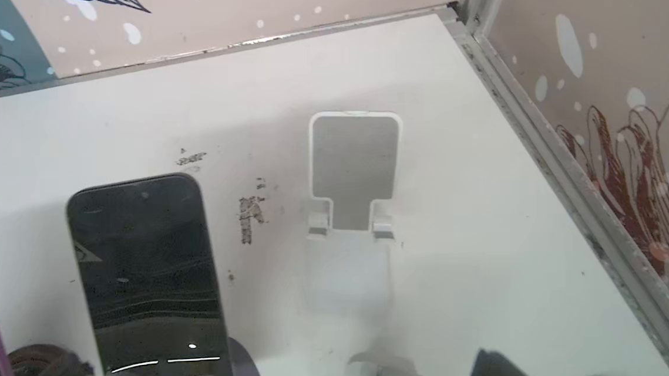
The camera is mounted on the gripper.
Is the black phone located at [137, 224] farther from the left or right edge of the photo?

right

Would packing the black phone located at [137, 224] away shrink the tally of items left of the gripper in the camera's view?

yes

